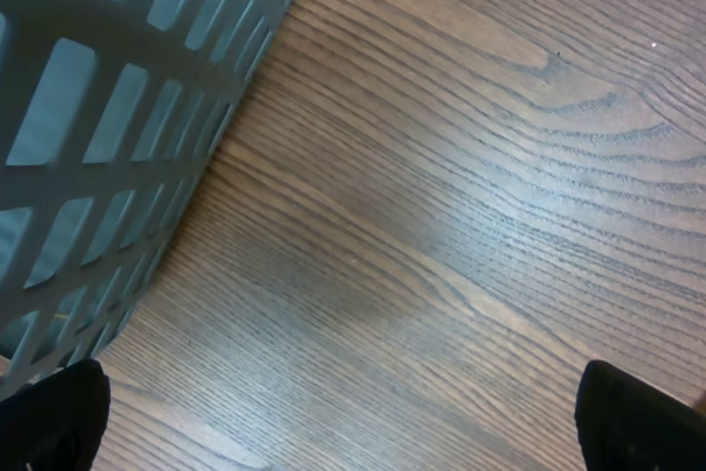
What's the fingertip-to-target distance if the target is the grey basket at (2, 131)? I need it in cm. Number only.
8
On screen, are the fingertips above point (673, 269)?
no
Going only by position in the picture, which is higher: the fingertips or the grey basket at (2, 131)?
the grey basket at (2, 131)
